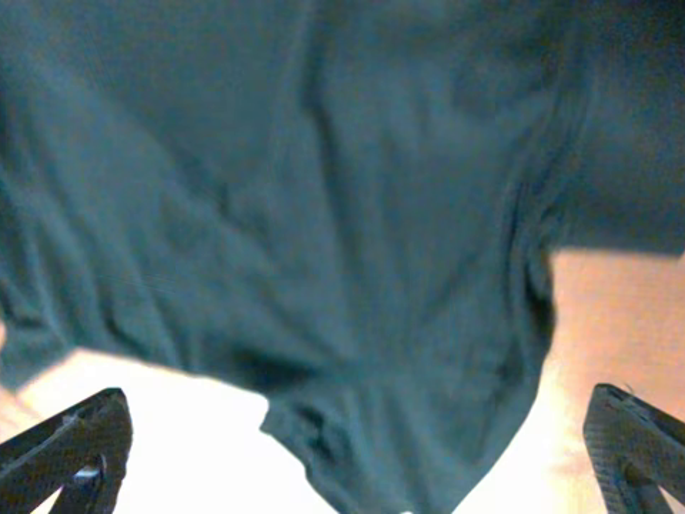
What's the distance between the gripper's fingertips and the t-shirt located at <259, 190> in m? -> 0.255
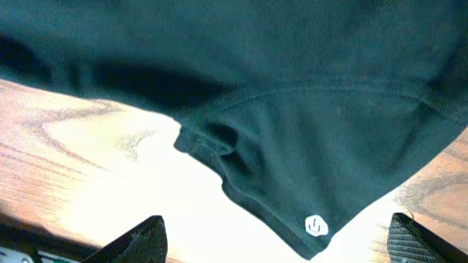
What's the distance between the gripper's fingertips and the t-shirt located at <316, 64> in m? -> 0.120
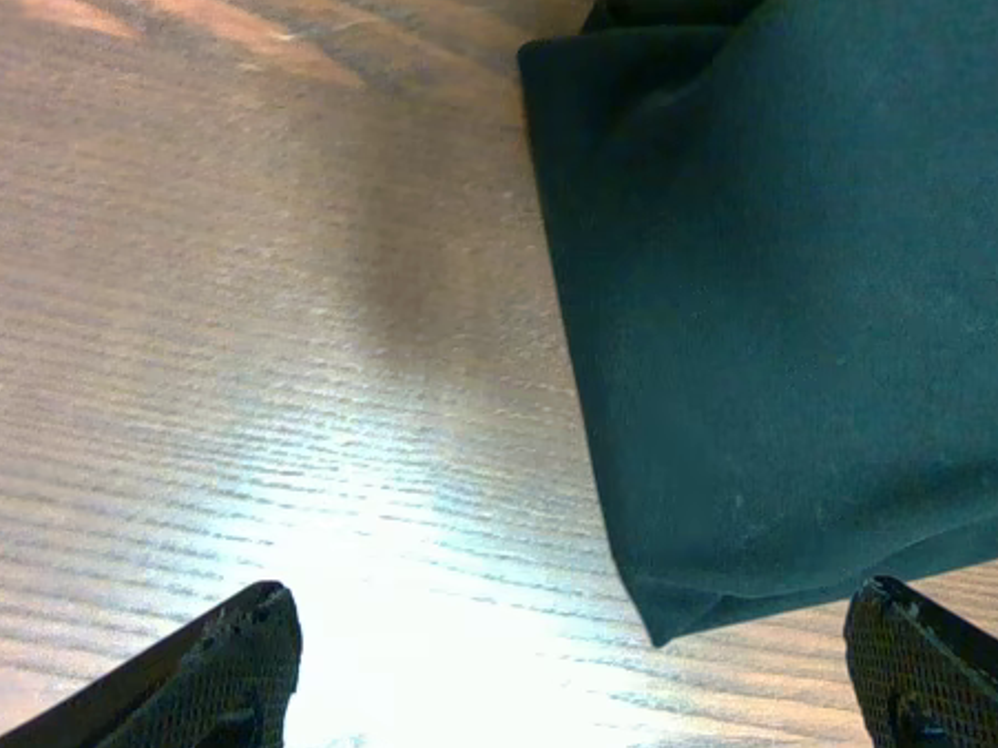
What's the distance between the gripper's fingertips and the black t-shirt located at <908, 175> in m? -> 0.160
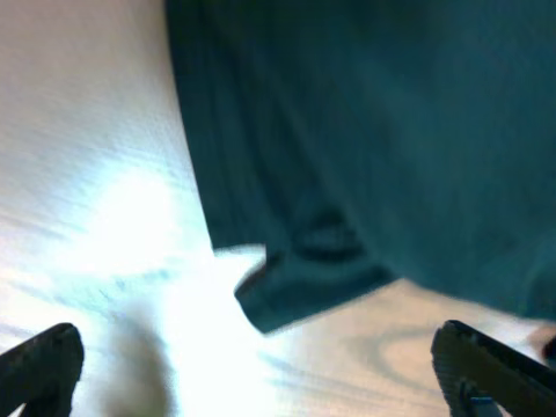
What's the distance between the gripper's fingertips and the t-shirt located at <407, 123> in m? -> 0.180
